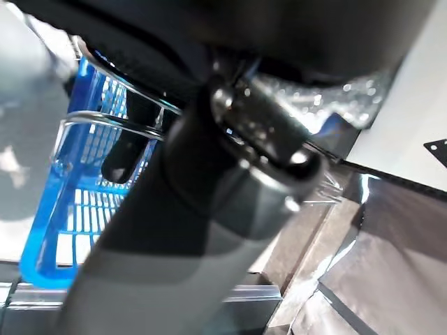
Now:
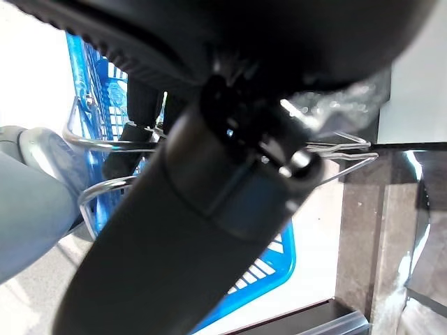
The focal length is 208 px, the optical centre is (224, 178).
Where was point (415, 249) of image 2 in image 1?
[337, 254]
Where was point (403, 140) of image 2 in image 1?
[365, 164]
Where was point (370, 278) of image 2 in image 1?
[295, 263]
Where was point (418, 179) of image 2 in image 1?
[362, 202]
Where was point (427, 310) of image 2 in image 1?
[327, 304]
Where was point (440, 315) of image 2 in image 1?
[335, 310]
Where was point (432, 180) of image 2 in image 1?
[371, 206]
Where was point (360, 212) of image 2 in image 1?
[309, 211]
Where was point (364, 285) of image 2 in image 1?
[288, 268]
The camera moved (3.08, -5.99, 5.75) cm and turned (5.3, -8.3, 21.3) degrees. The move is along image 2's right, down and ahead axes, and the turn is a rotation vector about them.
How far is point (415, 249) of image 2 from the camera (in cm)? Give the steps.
Match in image 1: (337, 254)
Lens distortion: small
Without the rotation = (337, 254) rotated by (-5.3, 8.3, -21.3) degrees = (411, 226)
Shift in y = 226 - 249 = -23 px
Pixels from centre = 226 - 178 = 48 px
Depth = (focal length * move down - pixels from centre * move ahead) / shift = (208 * (-5.99) - 48 * 5.75) / (-23) = (-1245.92 - 276) / (-23) = -1521.92 / (-23) = 66.2 cm
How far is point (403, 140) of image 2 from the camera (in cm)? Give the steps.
Match in image 1: (365, 164)
Lens distortion: small
Without the rotation = (365, 164) rotated by (-5.3, 8.3, -21.3) degrees = (398, 121)
Shift in y = 121 - 140 = -19 px
Pixels from centre = 121 - 178 = -57 px
Depth = (focal length * move down - pixels from centre * move ahead) / shift = (208 * (-5.99) - (-57) * 5.75) / (-19) = (-1245.92 - (-327.75)) / (-19) = -918.17 / (-19) = 48.3 cm
